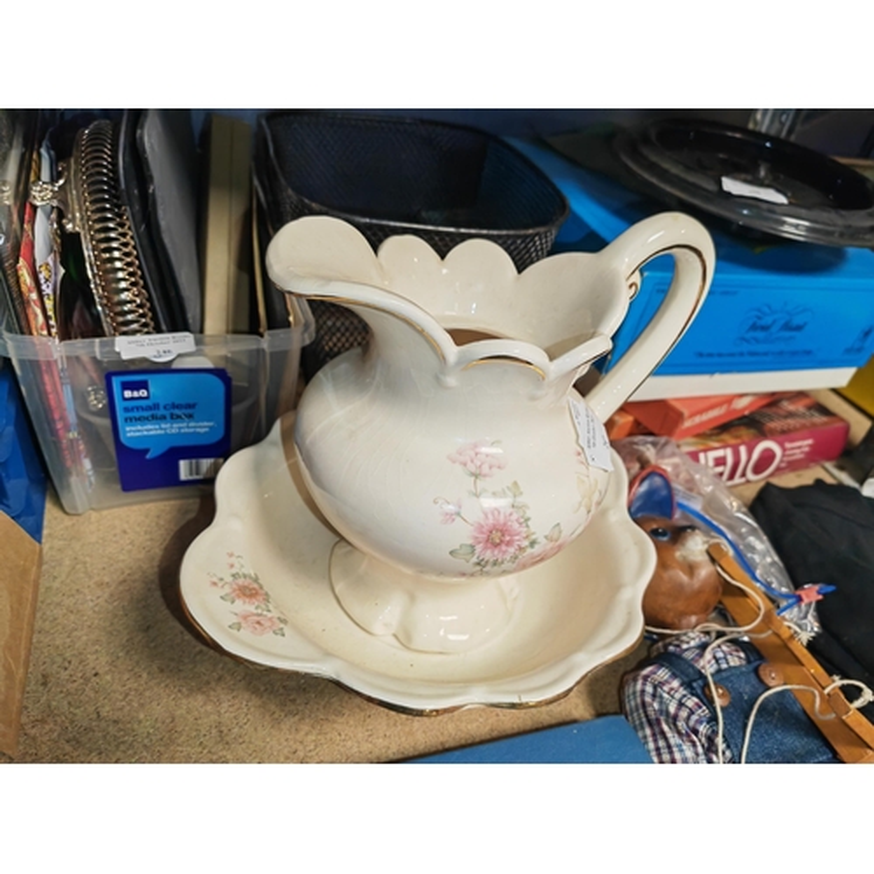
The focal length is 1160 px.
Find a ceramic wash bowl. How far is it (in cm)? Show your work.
Location: (320, 637)
Edges: (184, 567), (638, 633)
Size in pixels = √((638 − 184)² + (633 − 567)²) = 459 px
Real size ≈ 31.6 cm
Depth = focal length × real size / size in pixels = 1160 × 31.6 / 459 = 79.9 cm
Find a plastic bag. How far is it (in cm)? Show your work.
Location: (719, 520)
Edges: (638, 437), (818, 628)
Size in pixels = √((818 − 638)² + (628 − 437)²) = 262 px
Real size ≈ 22.9 cm
Depth = focal length × real size / size in pixels = 1160 × 22.9 / 262 = 101.4 cm
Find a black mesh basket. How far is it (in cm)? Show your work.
Location: (399, 191)
Edges: (256, 177), (567, 205)
Size in pixels = √((567 − 256)² + (205 − 177)²) = 312 px
Real size ≈ 29.1 cm
Depth = focal length × real size / size in pixels = 1160 × 29.1 / 312 = 108.2 cm
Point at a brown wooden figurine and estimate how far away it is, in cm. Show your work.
Location: (675, 556)
Edges: (644, 460), (693, 626)
Size in pixels = √((693 − 644)² + (626 − 460)²) = 173 px
Real size ≈ 13.6 cm
Depth = focal length × real size / size in pixels = 1160 × 13.6 / 173 = 91.2 cm
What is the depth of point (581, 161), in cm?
107.4
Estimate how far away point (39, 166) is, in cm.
86.3
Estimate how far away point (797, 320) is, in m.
1.013
